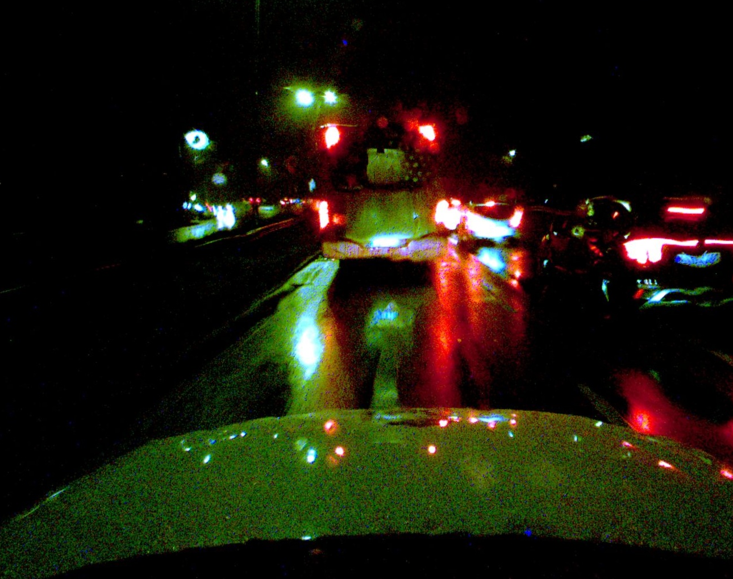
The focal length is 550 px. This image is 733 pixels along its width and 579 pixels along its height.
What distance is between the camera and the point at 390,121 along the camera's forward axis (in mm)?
10566

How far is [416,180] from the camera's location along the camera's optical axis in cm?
1065

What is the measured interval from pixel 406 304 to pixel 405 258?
0.89 metres

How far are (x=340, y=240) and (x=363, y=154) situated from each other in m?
1.73

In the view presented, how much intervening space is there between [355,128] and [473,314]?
499 cm

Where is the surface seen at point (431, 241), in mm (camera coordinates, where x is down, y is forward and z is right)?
(-910, 10808, 1274)

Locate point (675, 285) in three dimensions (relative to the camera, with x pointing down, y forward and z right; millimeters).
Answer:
(-25, 5862, 3342)

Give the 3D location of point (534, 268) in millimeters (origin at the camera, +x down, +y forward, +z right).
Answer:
(-427, 11770, 3616)

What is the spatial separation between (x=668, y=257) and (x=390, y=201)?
226 inches

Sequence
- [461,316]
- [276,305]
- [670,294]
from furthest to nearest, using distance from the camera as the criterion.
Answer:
[276,305] > [461,316] > [670,294]

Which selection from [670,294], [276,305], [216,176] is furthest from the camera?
[216,176]

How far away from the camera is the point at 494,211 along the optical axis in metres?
17.8

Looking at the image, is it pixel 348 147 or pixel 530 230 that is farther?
pixel 530 230

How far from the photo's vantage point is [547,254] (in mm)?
9252

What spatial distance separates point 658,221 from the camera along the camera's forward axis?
5.94 m

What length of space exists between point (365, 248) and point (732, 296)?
654 cm

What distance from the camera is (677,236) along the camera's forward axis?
5.86 m

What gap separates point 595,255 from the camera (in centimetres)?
676

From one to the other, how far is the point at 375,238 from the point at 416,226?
831 millimetres

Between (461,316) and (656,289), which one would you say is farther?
(461,316)

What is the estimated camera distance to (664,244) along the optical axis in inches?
231

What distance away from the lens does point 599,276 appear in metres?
6.89
